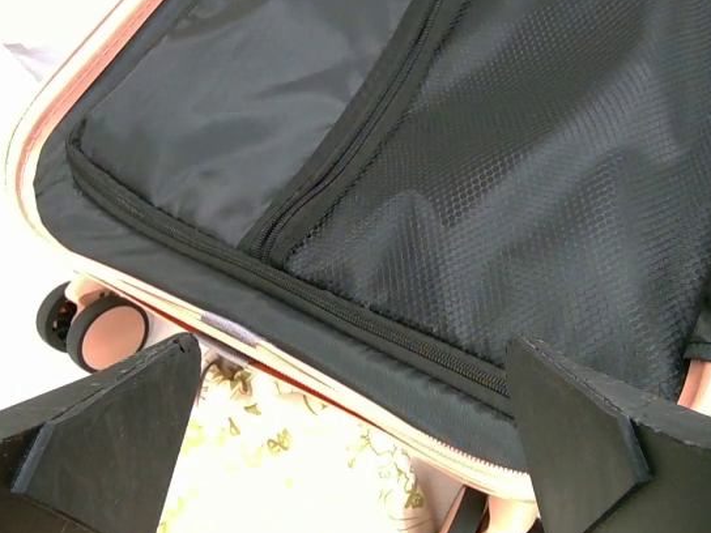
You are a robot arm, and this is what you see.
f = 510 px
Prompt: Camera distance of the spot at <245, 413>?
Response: 0.300m

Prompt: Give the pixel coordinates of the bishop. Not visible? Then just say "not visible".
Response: not visible

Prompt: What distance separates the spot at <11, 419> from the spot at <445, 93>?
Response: 0.302m

